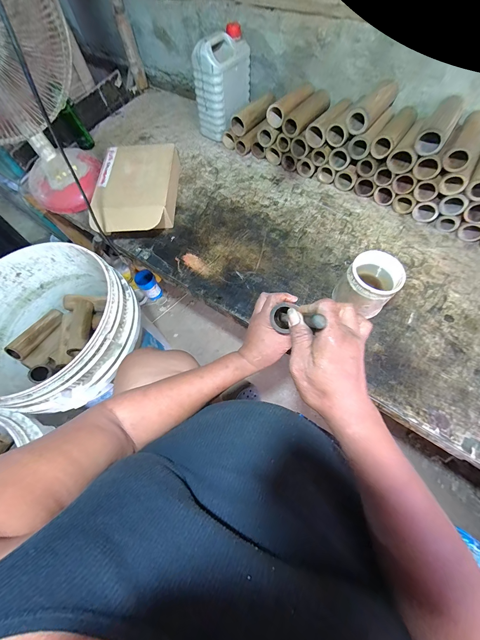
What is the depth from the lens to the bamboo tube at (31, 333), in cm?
80.1
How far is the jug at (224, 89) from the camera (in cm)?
80.7
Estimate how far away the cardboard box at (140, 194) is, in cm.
73.6
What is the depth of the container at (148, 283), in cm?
122.2
